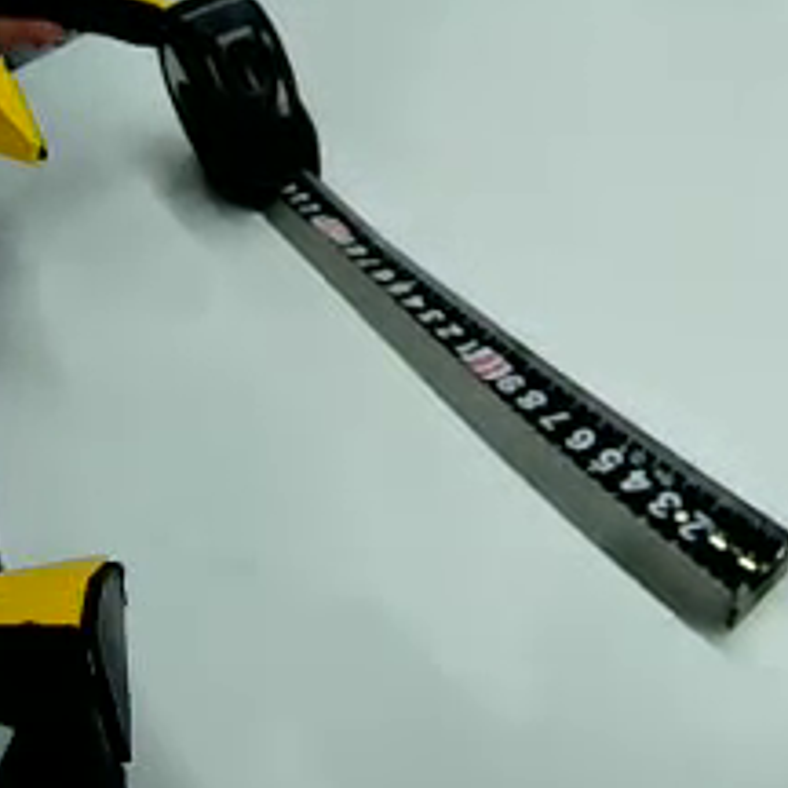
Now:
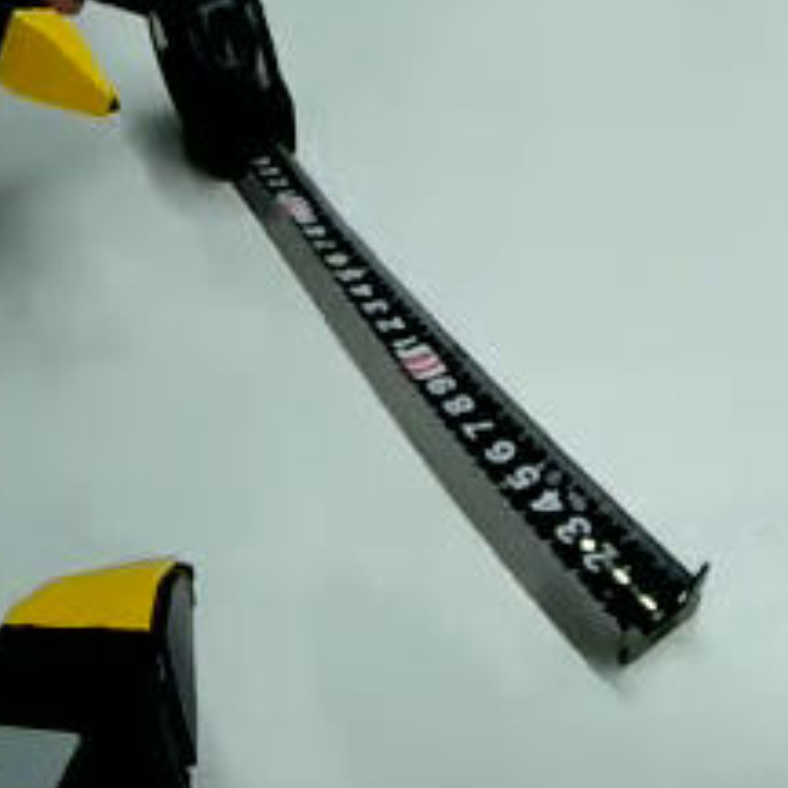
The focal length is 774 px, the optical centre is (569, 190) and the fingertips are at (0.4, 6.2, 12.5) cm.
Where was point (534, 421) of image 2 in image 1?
[610, 408]
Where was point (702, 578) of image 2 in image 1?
out of view
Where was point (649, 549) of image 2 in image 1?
[744, 514]
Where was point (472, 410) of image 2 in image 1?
[545, 403]
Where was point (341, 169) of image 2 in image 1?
[369, 190]
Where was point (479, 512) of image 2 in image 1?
[562, 496]
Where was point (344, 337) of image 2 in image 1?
[400, 347]
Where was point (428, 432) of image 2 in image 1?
[502, 428]
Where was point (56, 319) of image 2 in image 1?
[76, 350]
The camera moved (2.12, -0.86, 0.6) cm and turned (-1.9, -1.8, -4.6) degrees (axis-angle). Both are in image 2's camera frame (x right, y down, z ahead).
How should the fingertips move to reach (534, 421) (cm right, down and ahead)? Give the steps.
Same point in image 1: (610, 408)
Lens distortion: small
Corrected for the turn = (610, 408) rotated by (1.9, 1.8, 4.6) degrees = (617, 384)
Parallax in x = 617 − 534 = 83 px
Pixels from centre = 617 − 569 = 48 px
Depth = (focal length × move right − pixels from centre × move ahead) / parallax = (774 × 2.12 − 48 × 0.6) / 83 = (1640.88 − 28.8) / 83 = 1612.08 / 83 = 19.4 cm
Right of the camera ≈ -0.9 cm
Down from the camera ≈ 6.0 cm
From the fingertips = (right, down, depth) − fingertips = (-0.9, 6.0, 19.4) − (0.4, 6.2, 12.5) = (-1.3, -0.2, 6.9) cm
Between the fingers? no
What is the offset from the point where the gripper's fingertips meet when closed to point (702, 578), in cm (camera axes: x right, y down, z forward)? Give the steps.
Same point in image 1: out of view, so can't triangulate
Depth by eye ≈ 15.3 cm
Right of the camera ≈ 2.9 cm
Down from the camera ≈ 8.5 cm
From the fingertips = (right, down, depth) − fingertips = (2.9, 8.5, 15.3) − (0.4, 6.2, 12.5) = (2.5, 2.3, 2.8) cm
Between the fingers? no
